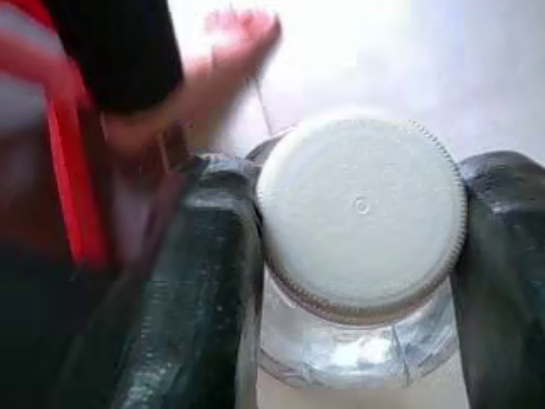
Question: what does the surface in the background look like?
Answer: pale and whitish, with thin lines

Question: What's the difference between how far point (488, 106) is and how far point (406, 310) is from the camera? (in cm) Round it.
Answer: 62 centimetres

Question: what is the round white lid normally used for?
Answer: it closes the container so that what's inside doesn't spill out.

Question: Camera distance of point (264, 113)? (in cm) Round it.
Answer: 77 centimetres

Question: hey which is further back, the white-capped bottle located at (362, 217) or point (291, 96)
Answer: point (291, 96)

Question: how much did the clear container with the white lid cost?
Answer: can't tell from the photo

